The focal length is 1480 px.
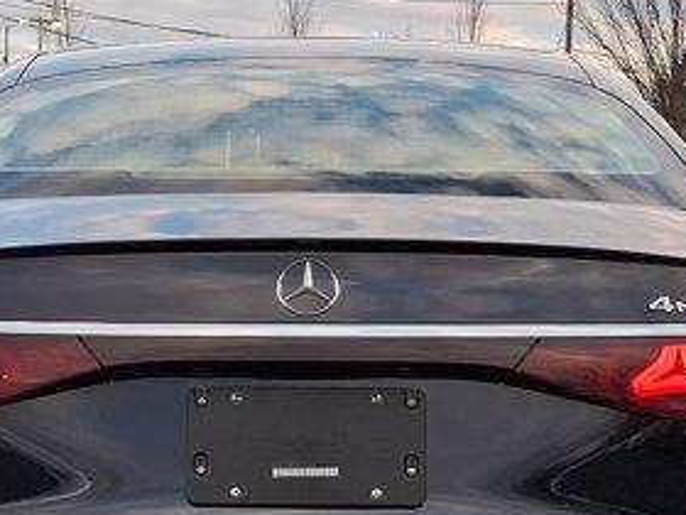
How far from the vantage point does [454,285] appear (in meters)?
2.26

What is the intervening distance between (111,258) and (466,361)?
57 centimetres

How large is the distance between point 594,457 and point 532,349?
19 centimetres

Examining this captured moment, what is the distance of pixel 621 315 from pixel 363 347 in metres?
0.40

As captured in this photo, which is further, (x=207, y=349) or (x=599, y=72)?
(x=599, y=72)

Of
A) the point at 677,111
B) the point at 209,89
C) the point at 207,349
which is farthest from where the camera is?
the point at 677,111

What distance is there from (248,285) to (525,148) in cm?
90

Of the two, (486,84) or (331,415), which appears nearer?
(331,415)

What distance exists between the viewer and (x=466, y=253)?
2.30m

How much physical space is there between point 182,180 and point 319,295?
0.54 metres

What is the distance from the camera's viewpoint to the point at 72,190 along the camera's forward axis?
2628mm

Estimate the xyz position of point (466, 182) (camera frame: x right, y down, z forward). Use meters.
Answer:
(0.22, -0.13, 2.69)

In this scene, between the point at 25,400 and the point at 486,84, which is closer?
the point at 25,400

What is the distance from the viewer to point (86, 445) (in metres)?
2.19

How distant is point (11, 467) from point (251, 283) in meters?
0.46

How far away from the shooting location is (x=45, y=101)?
126 inches

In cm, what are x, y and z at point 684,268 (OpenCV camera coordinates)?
(54, 2, 235)

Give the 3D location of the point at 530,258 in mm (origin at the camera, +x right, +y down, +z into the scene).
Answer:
(291, 3, 2311)

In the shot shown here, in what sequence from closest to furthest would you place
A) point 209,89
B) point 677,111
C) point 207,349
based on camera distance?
point 207,349
point 209,89
point 677,111

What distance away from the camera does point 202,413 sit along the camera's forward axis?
7.18 ft

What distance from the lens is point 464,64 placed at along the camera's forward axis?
340 centimetres

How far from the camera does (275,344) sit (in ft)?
7.19

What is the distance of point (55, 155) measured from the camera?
2.88m
